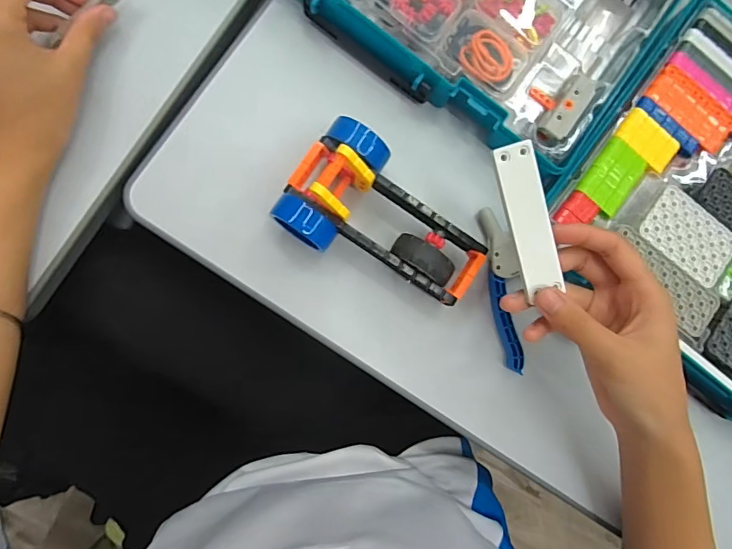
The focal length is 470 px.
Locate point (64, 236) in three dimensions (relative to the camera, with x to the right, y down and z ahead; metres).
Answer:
(-0.225, -0.028, 0.360)

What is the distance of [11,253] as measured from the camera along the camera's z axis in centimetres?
33.5

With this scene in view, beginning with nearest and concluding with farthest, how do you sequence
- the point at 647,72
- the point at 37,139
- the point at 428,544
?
the point at 428,544, the point at 37,139, the point at 647,72

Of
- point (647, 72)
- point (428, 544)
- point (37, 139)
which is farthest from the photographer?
point (647, 72)

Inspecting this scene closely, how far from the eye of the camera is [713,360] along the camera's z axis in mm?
353

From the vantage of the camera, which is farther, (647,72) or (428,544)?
(647,72)

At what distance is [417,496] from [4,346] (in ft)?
1.012

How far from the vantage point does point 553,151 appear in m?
0.360

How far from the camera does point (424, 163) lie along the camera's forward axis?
385 mm

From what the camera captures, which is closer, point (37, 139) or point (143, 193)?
point (37, 139)

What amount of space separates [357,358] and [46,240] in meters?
0.253

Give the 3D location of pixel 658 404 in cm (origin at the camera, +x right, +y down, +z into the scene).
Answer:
(17.9, 7.9, 27.8)

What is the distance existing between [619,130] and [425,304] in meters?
0.204

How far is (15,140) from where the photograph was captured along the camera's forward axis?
32.3 cm

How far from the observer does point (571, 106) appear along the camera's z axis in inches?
13.94

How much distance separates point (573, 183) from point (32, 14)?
0.416 m

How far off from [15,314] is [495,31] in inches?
16.15

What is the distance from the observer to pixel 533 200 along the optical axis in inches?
11.19

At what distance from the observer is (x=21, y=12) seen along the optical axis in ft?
0.999

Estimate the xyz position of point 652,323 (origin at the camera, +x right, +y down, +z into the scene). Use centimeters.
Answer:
(17.7, 3.0, 28.1)

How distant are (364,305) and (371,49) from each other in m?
0.202

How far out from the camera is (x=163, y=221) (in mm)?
371
